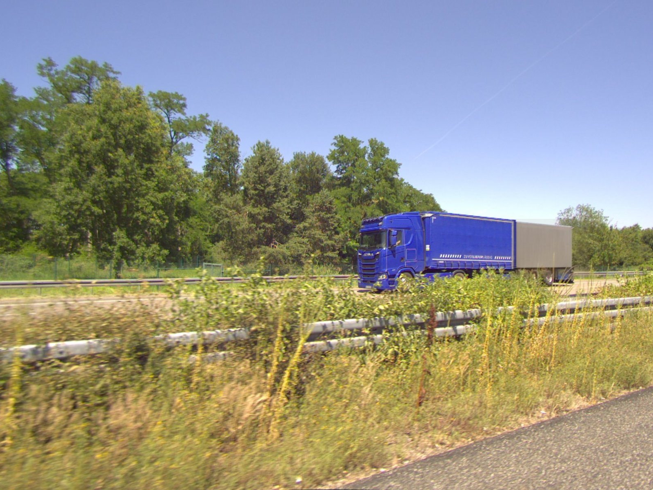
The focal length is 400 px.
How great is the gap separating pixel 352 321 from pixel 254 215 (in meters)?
38.9

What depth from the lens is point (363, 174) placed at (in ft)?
234

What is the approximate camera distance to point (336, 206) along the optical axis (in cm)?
7010

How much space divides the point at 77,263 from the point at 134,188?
415 inches

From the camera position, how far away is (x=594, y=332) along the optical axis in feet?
17.4

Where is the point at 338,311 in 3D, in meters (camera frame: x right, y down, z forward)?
(0.13, 0.67, 4.21)

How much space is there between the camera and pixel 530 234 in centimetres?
2514

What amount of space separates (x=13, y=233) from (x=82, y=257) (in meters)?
6.19

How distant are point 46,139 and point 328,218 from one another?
38.4 m

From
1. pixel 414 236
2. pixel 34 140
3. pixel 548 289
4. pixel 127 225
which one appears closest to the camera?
pixel 548 289

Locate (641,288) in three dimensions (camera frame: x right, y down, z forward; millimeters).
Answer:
(6006, 790, 7545)

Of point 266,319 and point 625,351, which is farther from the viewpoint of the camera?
point 625,351

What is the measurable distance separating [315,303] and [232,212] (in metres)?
38.3

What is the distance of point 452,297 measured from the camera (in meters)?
4.89

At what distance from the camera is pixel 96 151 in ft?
92.0

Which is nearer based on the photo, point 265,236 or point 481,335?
point 481,335

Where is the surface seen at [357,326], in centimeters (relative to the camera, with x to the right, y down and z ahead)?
(32, 81, 414)

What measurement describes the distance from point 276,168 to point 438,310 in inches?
1588

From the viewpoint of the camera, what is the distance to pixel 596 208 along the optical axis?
2894 inches

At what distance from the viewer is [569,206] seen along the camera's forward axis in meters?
74.2

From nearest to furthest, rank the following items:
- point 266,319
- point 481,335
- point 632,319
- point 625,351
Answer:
point 266,319 → point 481,335 → point 625,351 → point 632,319

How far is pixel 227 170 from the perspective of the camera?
68.2 m

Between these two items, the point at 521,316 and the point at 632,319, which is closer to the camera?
the point at 521,316
